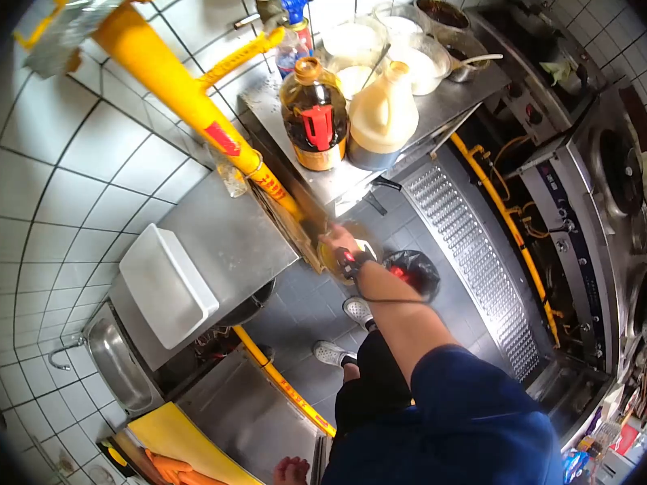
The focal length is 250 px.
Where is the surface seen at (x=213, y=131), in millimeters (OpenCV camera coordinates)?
(-162, -160, 312)

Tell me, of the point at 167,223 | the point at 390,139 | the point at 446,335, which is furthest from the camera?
the point at 167,223

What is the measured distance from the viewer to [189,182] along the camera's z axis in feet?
1.831

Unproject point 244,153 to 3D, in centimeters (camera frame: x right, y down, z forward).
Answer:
(-15.0, -16.7, 42.9)

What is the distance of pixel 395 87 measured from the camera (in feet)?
0.920

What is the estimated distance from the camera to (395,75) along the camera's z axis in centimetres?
26.4

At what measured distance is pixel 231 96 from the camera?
21.65 inches

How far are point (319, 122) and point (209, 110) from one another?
161 mm

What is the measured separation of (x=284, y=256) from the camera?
0.540m

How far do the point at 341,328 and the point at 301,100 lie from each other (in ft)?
3.825

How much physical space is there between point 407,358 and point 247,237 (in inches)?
16.33

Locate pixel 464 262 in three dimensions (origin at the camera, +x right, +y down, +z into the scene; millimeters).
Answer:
(785, 114, 1229)

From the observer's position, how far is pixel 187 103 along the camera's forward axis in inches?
9.48

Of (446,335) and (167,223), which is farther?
(167,223)

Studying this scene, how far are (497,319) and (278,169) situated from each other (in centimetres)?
146.3

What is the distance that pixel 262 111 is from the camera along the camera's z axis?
550 mm

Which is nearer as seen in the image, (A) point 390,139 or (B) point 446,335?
(B) point 446,335

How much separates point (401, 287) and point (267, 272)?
287 millimetres

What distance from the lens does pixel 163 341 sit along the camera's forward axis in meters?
0.448

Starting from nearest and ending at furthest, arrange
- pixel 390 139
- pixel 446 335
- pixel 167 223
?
pixel 446 335 → pixel 390 139 → pixel 167 223

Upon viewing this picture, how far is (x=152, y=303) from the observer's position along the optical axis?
0.480 m

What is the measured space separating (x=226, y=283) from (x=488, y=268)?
136.3 cm
